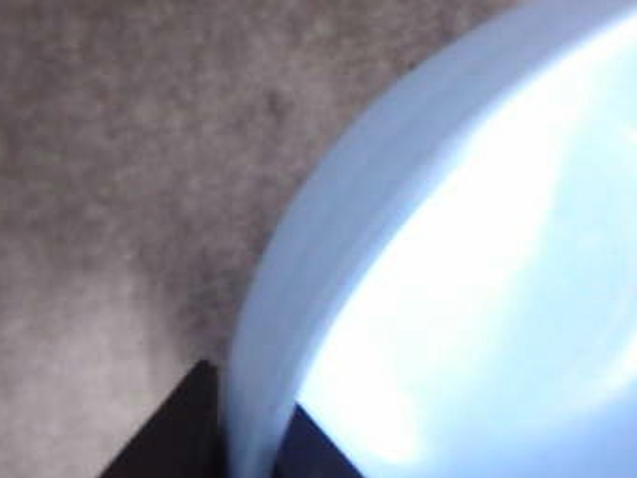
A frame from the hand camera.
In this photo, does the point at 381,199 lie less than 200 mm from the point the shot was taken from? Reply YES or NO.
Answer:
YES
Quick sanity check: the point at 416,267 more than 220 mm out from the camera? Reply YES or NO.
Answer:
NO
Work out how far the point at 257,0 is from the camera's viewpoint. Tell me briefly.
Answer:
139 mm or so.
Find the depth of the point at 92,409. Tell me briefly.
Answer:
Maybe 145 mm.
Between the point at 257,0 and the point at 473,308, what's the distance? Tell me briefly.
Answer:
Just about 66 mm.
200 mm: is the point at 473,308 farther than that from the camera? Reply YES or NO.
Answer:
NO
